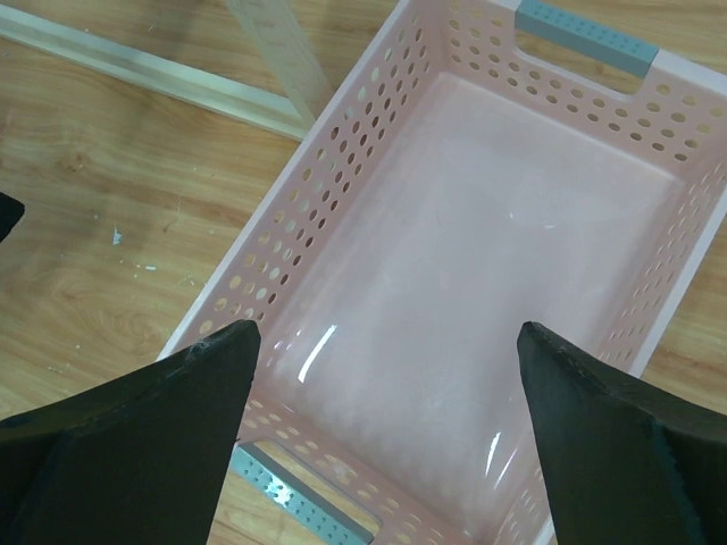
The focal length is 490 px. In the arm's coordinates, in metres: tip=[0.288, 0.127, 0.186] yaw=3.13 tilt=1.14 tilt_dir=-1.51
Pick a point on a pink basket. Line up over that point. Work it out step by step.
Pink basket: pixel (500, 195)
Where the gripper would land: (440, 371)
Error right in the image ≈ 0.043 m
Error up in the image ≈ 0.118 m
Image right, in the arm's axes = (cos(yaw), sin(yaw)) = (cos(3.13), sin(3.13)) = (-1.000, 0.012)
Image up, in the arm's axes = (-sin(yaw), cos(yaw)) = (-0.012, -1.000)
Move = error right × image right + error up × image up = 0.043 × (-1.000, 0.012) + 0.118 × (-0.012, -1.000) = (-0.044, -0.117) m
New position = tip + move = (0.288, 0.127) + (-0.044, -0.117) = (0.244, 0.010) m
Distance to move = √((-0.044)² + (-0.117)²) = 0.125 m
Lined up already (within 0.02 m)? 0.125 ≥ 0.02, so no
